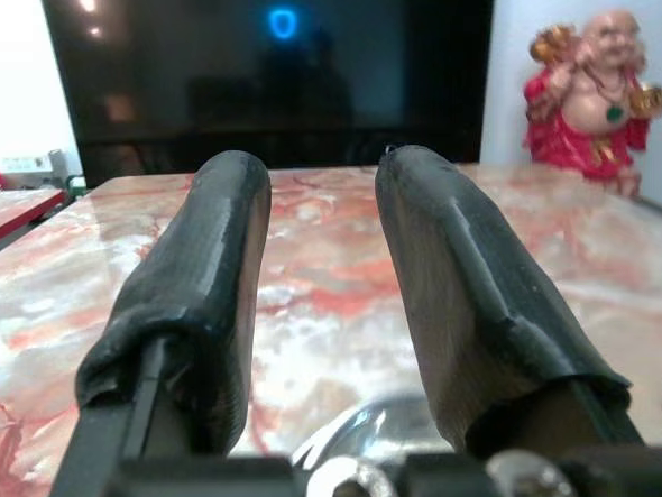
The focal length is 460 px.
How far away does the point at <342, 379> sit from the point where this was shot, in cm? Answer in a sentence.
The range from the camera to the point at <342, 379> is 30.5 centimeters.
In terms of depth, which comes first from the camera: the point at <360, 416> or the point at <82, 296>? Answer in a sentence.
Of the point at <360, 416> and the point at <82, 296>, the camera is closer to the point at <360, 416>.
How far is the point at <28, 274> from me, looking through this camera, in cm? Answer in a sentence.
Measured from the camera, the point at <28, 274> is 46.9 centimeters away.
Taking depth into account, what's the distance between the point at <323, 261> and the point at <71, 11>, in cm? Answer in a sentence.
The distance of the point at <323, 261> from the point at <71, 11> is about 90.8 centimeters.
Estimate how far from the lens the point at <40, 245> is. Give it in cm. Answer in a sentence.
The point at <40, 245> has a depth from the camera of 54.0 centimeters.
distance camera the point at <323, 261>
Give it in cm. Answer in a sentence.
Measured from the camera, the point at <323, 261> is 47.7 centimeters away.
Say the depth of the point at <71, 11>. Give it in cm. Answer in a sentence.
From the viewpoint of this photo, the point at <71, 11> is 95.7 centimeters away.
